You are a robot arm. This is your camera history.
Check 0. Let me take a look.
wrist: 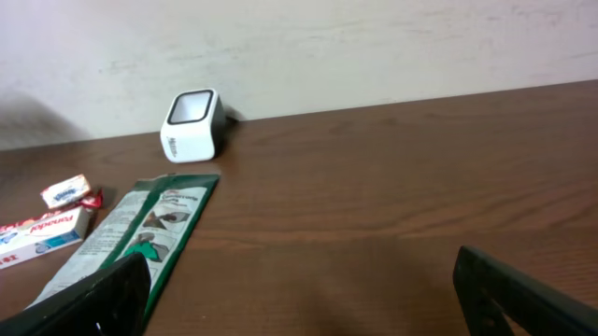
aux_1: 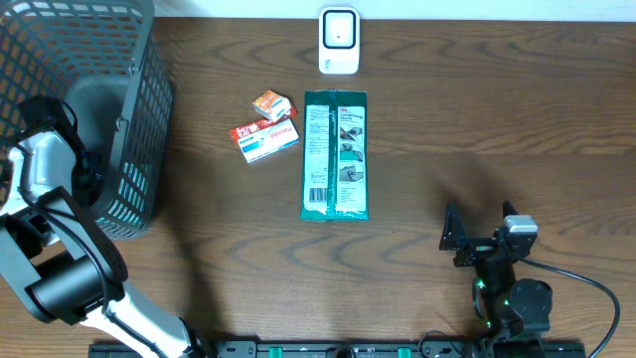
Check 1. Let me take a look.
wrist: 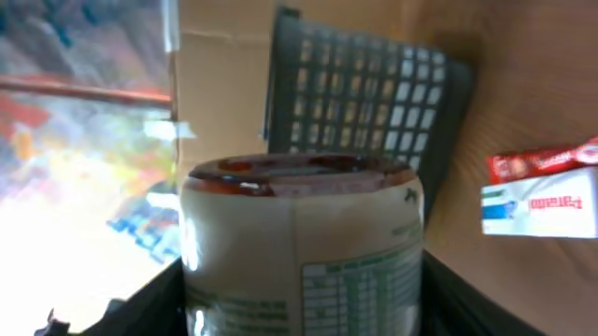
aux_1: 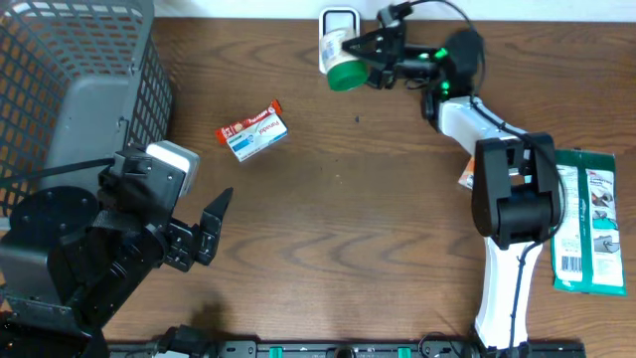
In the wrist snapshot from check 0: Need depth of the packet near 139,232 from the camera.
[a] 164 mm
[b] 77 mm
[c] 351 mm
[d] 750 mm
[c]

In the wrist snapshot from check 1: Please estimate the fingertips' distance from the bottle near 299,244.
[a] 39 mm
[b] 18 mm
[a]

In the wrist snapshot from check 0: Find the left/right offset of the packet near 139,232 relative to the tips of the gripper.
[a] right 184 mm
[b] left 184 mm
[b]

